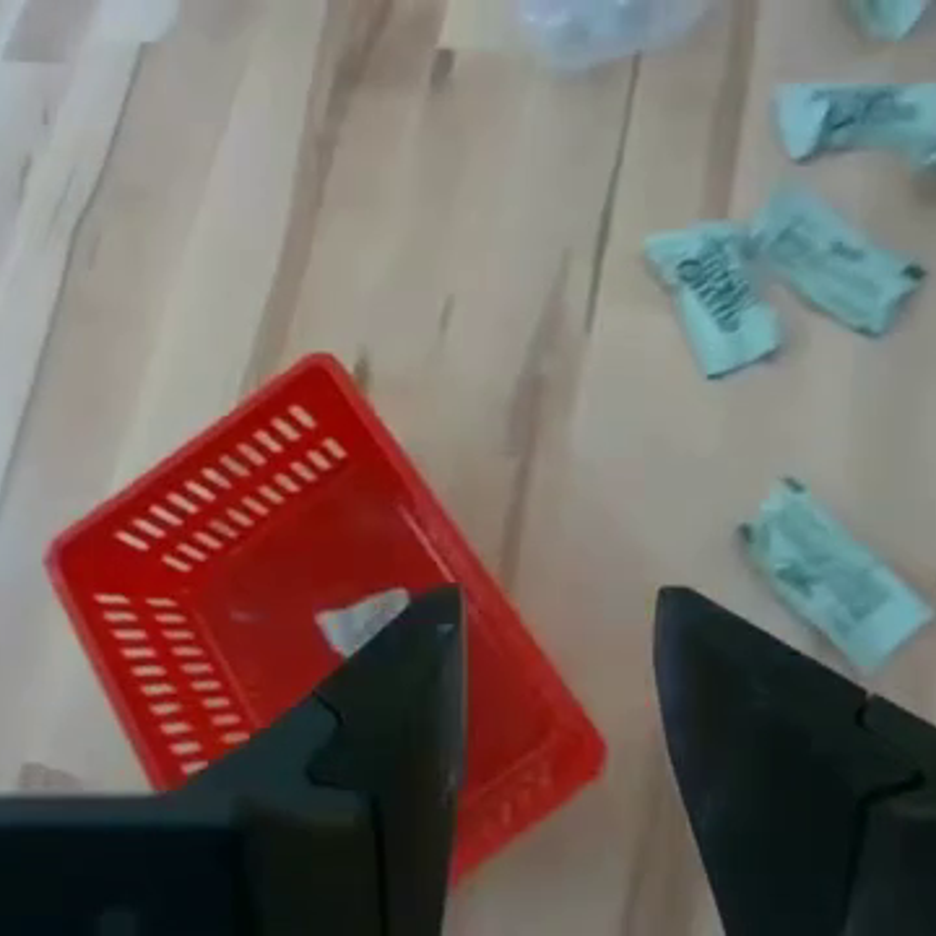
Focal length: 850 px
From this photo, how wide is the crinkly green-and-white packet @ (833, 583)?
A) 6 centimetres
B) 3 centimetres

B)

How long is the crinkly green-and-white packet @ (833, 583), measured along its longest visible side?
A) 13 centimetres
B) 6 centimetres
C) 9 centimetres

B)

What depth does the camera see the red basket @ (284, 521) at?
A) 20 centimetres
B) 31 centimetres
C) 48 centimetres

B)

